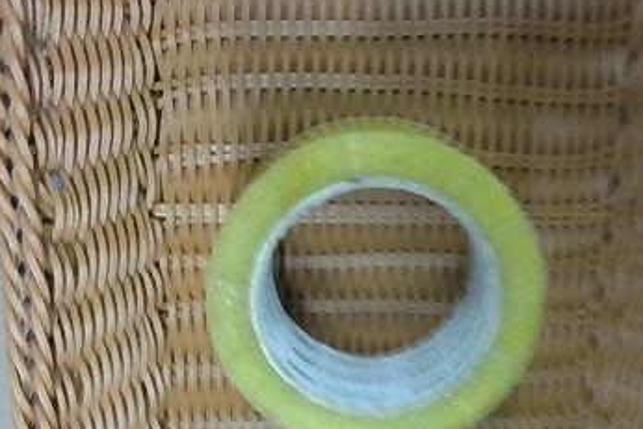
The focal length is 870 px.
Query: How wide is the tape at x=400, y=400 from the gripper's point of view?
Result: Approx. 0.110 m
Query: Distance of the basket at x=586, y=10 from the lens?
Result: Approx. 0.306 m
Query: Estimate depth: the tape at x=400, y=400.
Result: Approx. 0.300 m
